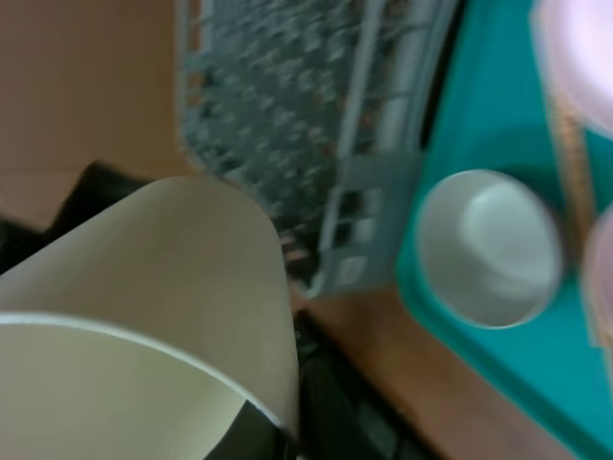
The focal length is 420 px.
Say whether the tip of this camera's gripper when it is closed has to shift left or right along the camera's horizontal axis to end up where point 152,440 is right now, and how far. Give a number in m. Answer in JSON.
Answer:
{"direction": "left", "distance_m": 0.038}

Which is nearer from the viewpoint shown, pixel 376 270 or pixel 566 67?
pixel 566 67

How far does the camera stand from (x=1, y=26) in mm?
692

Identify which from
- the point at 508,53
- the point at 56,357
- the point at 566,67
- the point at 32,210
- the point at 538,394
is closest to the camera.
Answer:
the point at 56,357

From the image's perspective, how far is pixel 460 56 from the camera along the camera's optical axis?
1.119 ft

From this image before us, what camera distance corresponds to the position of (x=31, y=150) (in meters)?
0.778

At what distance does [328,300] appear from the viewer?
0.583m

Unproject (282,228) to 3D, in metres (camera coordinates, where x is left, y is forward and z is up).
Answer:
(0.031, 0.544, 0.002)

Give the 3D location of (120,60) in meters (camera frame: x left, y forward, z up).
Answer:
(0.362, 0.792, 0.329)

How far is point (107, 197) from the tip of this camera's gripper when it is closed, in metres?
0.189

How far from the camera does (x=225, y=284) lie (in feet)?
0.273

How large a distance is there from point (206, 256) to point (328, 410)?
4.0 cm

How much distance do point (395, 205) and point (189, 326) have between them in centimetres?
35.7

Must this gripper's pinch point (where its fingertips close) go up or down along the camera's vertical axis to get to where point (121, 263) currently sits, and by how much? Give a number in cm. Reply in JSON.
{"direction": "up", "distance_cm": 2.8}

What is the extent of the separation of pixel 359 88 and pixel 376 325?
290 millimetres

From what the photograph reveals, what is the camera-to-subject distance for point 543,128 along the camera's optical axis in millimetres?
305

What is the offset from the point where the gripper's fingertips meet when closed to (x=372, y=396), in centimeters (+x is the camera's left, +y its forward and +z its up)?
(-8.2, 40.7, -16.7)

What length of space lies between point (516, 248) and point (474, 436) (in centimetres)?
19.3

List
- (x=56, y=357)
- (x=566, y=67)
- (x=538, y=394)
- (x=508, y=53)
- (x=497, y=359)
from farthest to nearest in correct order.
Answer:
(x=497, y=359), (x=538, y=394), (x=508, y=53), (x=566, y=67), (x=56, y=357)

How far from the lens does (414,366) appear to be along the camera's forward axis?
456 mm

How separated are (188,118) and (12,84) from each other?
1.040 ft

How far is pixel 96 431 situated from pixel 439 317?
1.177ft

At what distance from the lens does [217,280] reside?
0.082 meters

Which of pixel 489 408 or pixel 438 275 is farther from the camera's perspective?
pixel 489 408

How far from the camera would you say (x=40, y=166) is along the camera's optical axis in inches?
31.27

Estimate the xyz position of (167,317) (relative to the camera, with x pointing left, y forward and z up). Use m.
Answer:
(0.022, 0.066, -0.014)

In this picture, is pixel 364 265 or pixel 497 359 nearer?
pixel 497 359
